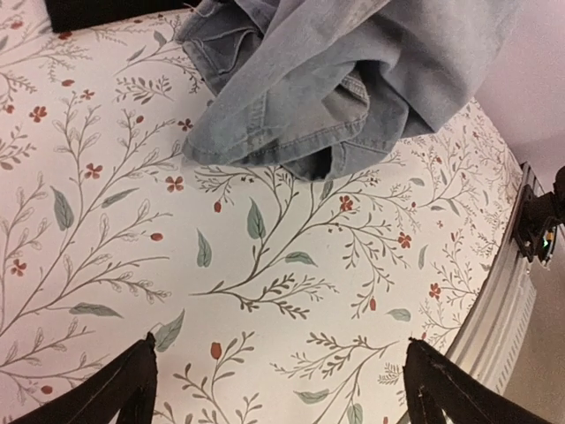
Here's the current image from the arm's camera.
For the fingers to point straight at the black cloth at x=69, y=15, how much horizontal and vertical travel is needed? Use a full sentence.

The in-plane displacement between the gripper axis and the black cloth at x=69, y=15 amounts to 21.0 centimetres left and 17.1 centimetres up.

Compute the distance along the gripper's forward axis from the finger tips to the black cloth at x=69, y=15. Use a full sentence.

Only counting the approach direction, the black cloth at x=69, y=15 is forward of the fingertip plane by 20.4 centimetres.

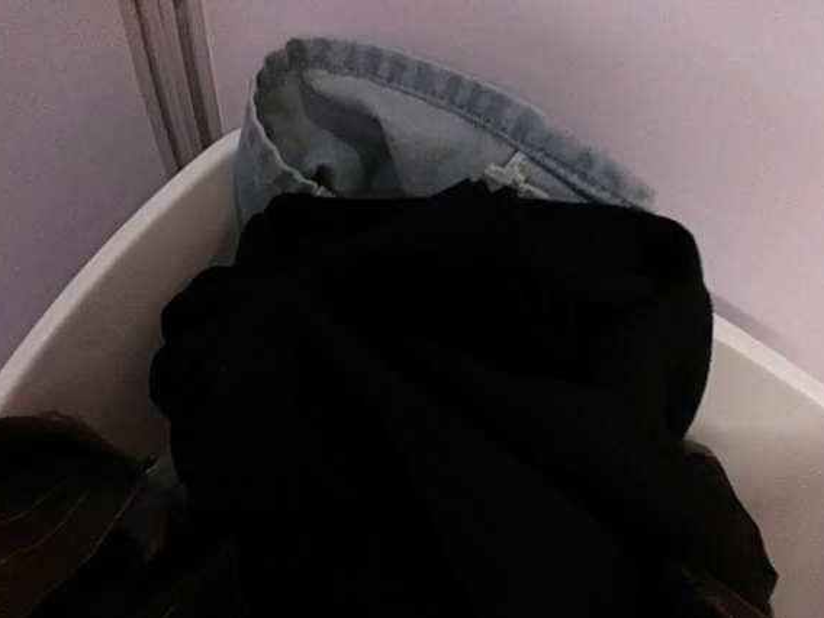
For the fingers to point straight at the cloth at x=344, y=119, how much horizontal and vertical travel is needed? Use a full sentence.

The in-plane displacement between the gripper axis and the cloth at x=344, y=119 amounts to 4.1 centimetres left and 8.9 centimetres up.

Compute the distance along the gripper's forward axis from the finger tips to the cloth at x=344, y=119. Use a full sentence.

Only counting the approach direction, the cloth at x=344, y=119 is forward of the fingertip plane by 13.9 centimetres.

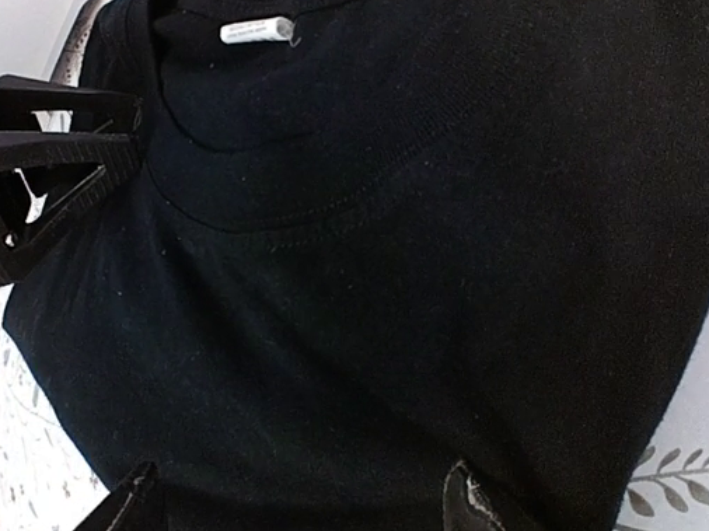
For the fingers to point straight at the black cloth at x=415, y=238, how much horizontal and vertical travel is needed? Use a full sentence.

The in-plane displacement between the gripper axis and the black cloth at x=415, y=238 amounts to 2.3 centimetres right and 4.5 centimetres up.

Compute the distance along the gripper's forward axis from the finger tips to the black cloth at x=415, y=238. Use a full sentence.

Only counting the approach direction, the black cloth at x=415, y=238 is forward of the fingertip plane by 2.7 centimetres.

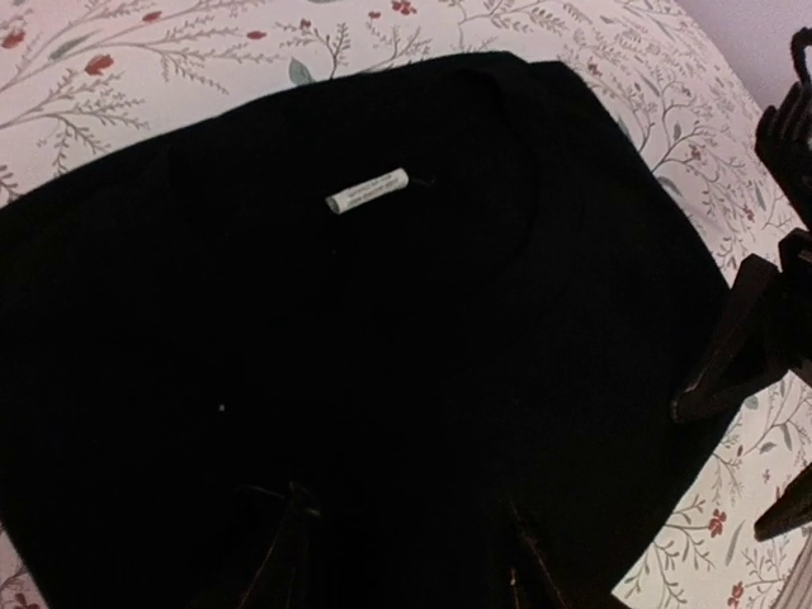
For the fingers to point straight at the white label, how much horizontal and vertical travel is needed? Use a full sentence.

The in-plane displacement between the gripper axis and the white label amounts to 0.3 centimetres left and 5.9 centimetres up.

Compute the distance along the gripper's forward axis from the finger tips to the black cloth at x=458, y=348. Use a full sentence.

Only counting the approach direction, the black cloth is forward of the fingertip plane by 6.2 centimetres.

